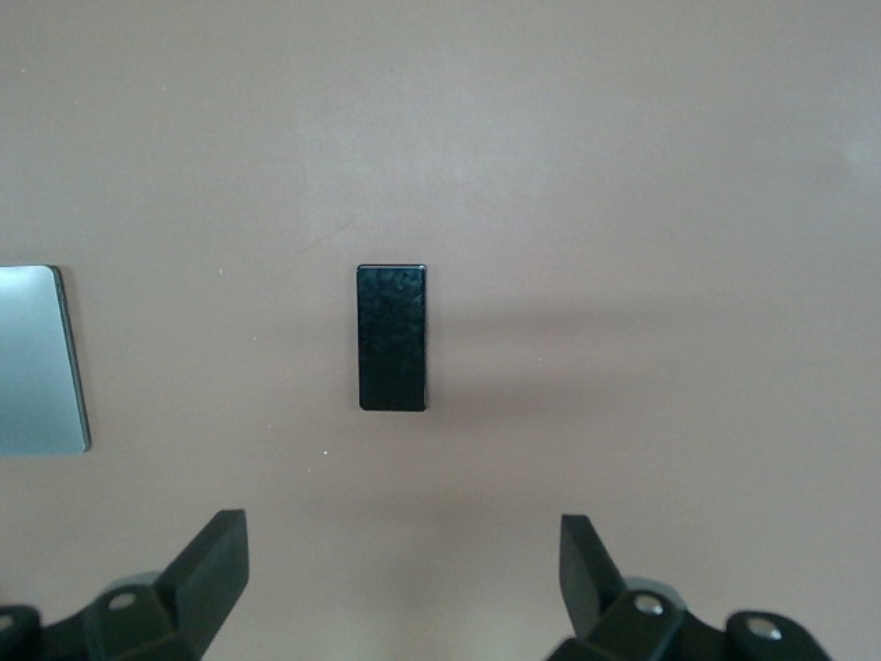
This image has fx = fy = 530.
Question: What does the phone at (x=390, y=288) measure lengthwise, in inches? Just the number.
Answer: 6.2

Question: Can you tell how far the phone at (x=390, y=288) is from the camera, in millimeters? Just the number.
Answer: 553

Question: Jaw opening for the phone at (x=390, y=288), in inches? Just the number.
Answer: 2.8

